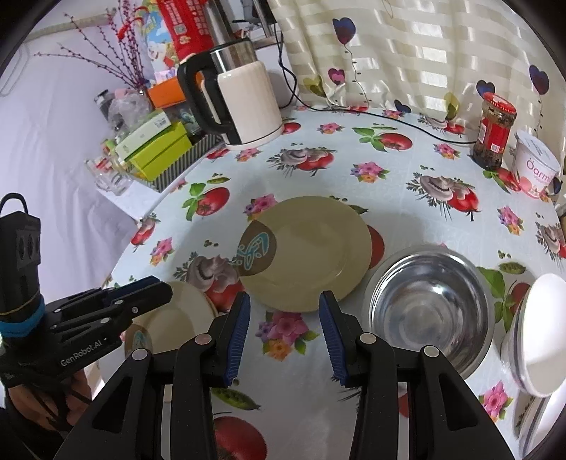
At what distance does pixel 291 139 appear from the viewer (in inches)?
16.35

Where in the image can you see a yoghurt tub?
(536, 168)

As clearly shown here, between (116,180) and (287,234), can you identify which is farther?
(116,180)

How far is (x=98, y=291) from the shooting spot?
0.495ft

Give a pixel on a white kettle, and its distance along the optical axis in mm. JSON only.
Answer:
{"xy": [244, 103], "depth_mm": 355}

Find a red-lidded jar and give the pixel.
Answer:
(495,131)

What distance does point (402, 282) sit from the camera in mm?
176

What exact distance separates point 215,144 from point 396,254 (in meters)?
0.51

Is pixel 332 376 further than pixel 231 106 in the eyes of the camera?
No

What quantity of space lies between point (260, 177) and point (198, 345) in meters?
0.32

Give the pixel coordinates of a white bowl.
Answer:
(538,336)

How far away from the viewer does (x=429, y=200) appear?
24.1 cm

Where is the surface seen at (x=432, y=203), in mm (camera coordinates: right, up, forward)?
(200, 49, 237)

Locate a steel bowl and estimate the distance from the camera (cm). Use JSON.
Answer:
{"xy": [428, 308], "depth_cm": 17.0}

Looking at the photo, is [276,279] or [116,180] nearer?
[276,279]

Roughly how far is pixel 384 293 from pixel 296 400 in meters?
0.12

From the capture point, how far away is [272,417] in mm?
151

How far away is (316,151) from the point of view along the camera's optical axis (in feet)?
1.20

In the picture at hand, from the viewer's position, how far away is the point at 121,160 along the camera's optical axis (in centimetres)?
57.6

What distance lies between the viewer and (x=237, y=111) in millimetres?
365

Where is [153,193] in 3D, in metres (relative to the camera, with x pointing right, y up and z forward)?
(-0.312, 0.114, 0.454)

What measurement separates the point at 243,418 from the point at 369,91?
0.61 meters
